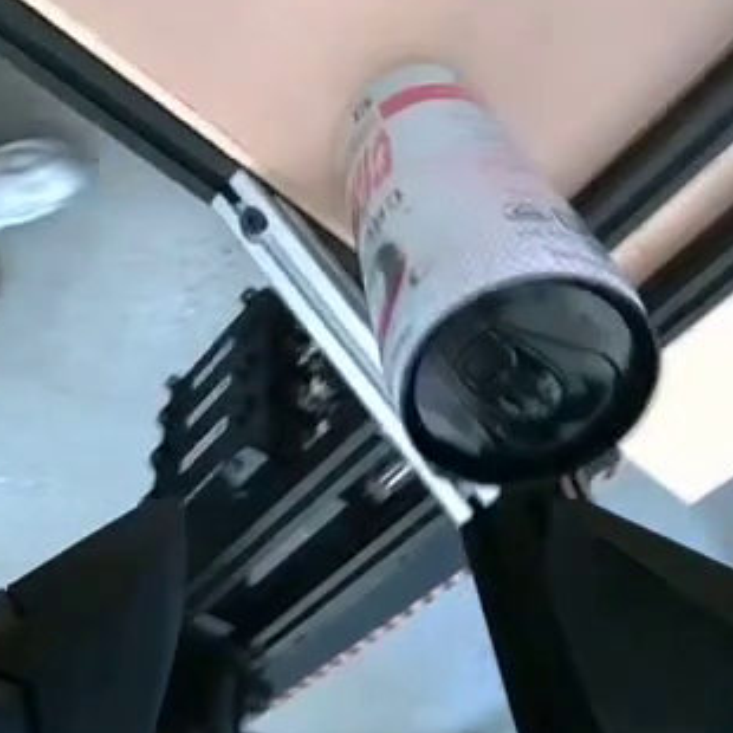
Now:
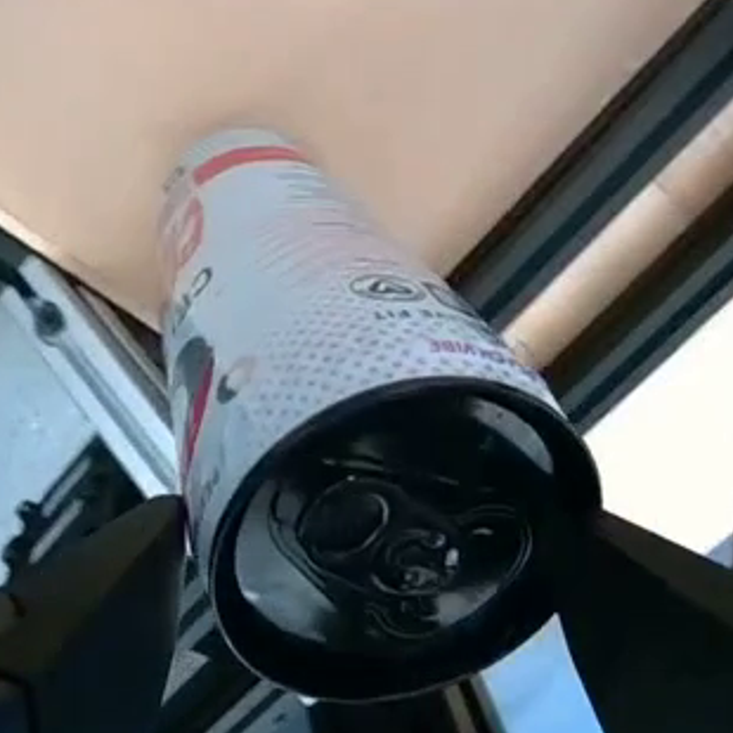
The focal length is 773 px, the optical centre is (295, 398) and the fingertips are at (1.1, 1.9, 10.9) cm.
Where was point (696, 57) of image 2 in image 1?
out of view
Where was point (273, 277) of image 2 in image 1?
[446, 201]
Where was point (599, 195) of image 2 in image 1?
[718, 124]
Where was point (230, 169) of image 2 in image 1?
[412, 105]
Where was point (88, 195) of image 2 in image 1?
[287, 119]
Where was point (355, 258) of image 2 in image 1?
[506, 189]
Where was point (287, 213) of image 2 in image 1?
[457, 149]
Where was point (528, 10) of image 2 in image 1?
out of view
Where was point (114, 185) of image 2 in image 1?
[309, 111]
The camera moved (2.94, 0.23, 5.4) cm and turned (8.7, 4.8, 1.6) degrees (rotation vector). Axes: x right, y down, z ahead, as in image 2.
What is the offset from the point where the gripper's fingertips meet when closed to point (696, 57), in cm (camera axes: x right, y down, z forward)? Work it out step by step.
Same point in image 1: out of view, so can't triangulate
Depth by eye ≈ 19.1 cm
Right of the camera = (x - centre x) * depth / focal length = (696 - 295) * 19.1 / 773 = 9.9 cm
Down from the camera = (y - centre y) * depth / focal length = (57 - 398) * 19.1 / 773 = -8.4 cm
From the fingertips = (right, down, depth) - fingertips = (9.9, -8.4, 19.1) - (1.1, 1.9, 10.9) = (8.8, -10.3, 8.2) cm
Between the fingers? no
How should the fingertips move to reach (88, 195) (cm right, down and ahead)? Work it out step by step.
Same point in image 1: (287, 119)
Lens distortion: small
Without the rotation = (287, 119) rotated by (-8.7, -4.8, -1.6) degrees = (218, 246)
Disparity in x = 218 - 88 = 130 px
Pixels from centre = 218 - 295 = -77 px
Depth = (focal length * move right - pixels from centre * move ahead) / disparity = (773 * 2.94 - (-77) * 5.4) / 130 = (2272.62 - (-415.8)) / 130 = 2688.42 / 130 = 20.7 cm
Right of the camera = (x - centre x) * depth / focal length = (88 - 295) * 20.7 / 773 = -5.5 cm
Down from the camera = (y - centre y) * depth / focal length = (195 - 398) * 20.7 / 773 = -5.4 cm
From the fingertips = (right, down, depth) - fingertips = (-5.5, -5.4, 20.7) - (1.1, 1.9, 10.9) = (-6.6, -7.3, 9.8) cm
Between the fingers? no
